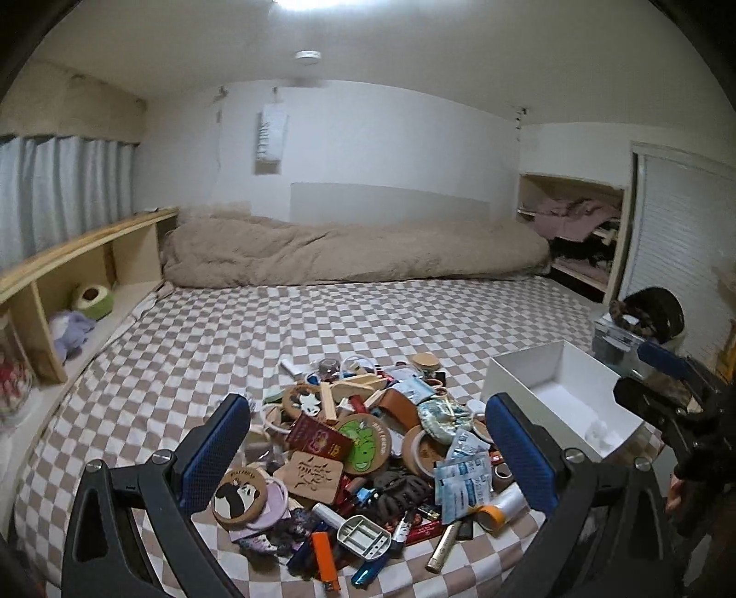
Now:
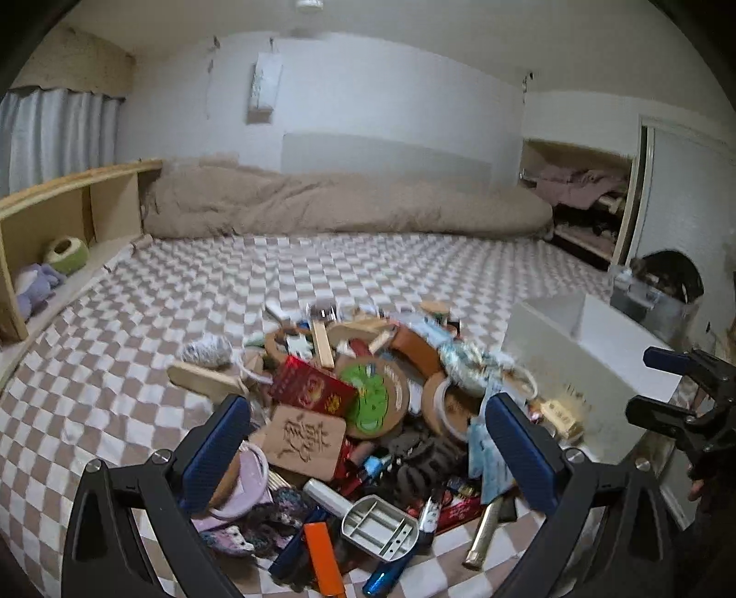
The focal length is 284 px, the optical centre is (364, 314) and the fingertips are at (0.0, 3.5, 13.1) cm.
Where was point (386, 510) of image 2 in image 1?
[369, 525]
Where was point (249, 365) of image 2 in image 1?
[270, 417]
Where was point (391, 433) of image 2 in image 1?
[377, 471]
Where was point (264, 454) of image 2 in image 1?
[285, 485]
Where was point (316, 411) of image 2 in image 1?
[322, 456]
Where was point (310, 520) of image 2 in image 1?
[316, 531]
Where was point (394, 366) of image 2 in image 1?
[381, 422]
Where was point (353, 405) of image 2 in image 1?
[350, 451]
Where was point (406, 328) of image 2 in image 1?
[394, 388]
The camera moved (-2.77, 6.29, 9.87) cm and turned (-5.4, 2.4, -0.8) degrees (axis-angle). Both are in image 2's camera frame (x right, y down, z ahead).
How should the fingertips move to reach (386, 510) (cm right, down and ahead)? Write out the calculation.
In image 1: (369, 525)
Lens distortion: too large to triangulate
Estimated depth ≈ 19.8 cm
Right of the camera ≈ 1.9 cm
Down from the camera ≈ 16.6 cm
Offset = (right, down, depth) - fingertips = (1.9, 16.6, 19.8) - (0.0, 3.5, 13.1) = (1.9, 13.1, 6.7) cm
Is that point where the fingertips would close? no
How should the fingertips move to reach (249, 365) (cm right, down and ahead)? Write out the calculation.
In image 1: (270, 417)
Lens distortion: too large to triangulate
Estimated depth ≈ 34.4 cm
Right of the camera ≈ -15.1 cm
Down from the camera ≈ 6.7 cm
Offset = (right, down, depth) - fingertips = (-15.1, 6.7, 34.4) - (0.0, 3.5, 13.1) = (-15.1, 3.2, 21.3) cm
Is that point where the fingertips would close? no
